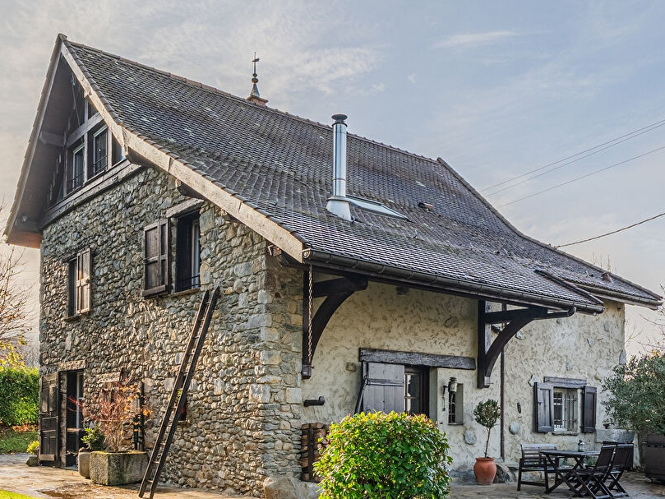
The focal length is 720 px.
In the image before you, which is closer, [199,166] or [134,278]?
[199,166]

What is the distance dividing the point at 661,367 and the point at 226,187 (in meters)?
6.54

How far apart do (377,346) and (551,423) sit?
4.85 meters

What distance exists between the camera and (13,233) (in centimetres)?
1637

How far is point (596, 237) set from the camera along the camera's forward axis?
59.1 ft

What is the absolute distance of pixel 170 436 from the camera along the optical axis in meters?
9.72

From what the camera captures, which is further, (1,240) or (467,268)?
(1,240)

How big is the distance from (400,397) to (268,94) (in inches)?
345

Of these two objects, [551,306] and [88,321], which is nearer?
[551,306]

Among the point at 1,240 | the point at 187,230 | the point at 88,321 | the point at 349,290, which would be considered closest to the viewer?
the point at 349,290

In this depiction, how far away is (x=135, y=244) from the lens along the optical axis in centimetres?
1270

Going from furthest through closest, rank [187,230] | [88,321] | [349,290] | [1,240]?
[1,240]
[88,321]
[187,230]
[349,290]

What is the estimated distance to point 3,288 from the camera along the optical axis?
898 inches

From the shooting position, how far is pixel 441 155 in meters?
18.9

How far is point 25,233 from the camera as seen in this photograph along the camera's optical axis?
650 inches

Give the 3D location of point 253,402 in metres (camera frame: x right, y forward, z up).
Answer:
(-1.04, 9.58, -2.05)

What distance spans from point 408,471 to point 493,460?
6.52 metres

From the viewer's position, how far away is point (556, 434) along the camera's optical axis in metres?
13.4

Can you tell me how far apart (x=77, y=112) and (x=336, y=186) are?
6927 millimetres

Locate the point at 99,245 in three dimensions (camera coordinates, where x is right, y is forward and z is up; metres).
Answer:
(-4.38, 13.88, 0.06)

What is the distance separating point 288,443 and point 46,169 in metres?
9.53

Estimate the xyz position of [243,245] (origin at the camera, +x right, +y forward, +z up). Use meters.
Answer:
(-1.22, 10.14, 0.05)

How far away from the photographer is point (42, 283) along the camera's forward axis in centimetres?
1602
